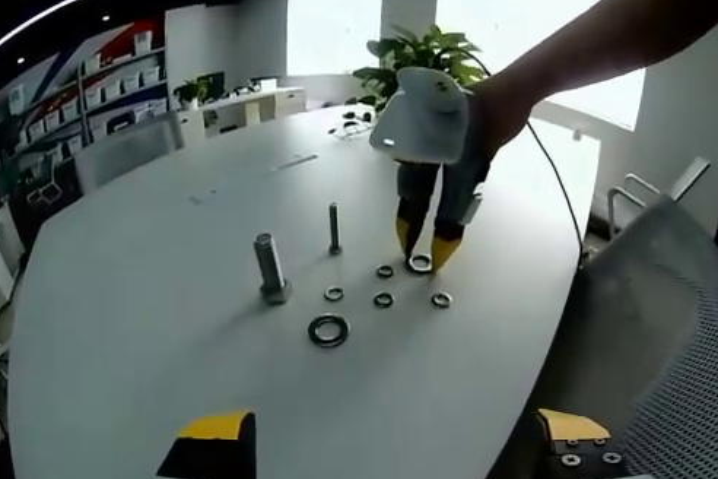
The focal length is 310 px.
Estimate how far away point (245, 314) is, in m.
0.275
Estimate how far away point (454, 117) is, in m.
0.199
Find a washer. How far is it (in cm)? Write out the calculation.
Pixel: (330, 319)
Endpoints: (308, 330), (349, 330)
Apparent size = 349 - 308 = 41 px
Physical size ~ 3.6 cm
Depth = focal length * physical size / apparent size = 310 * 3.6 / 41 = 27.2 cm
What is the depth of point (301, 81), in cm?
285.4
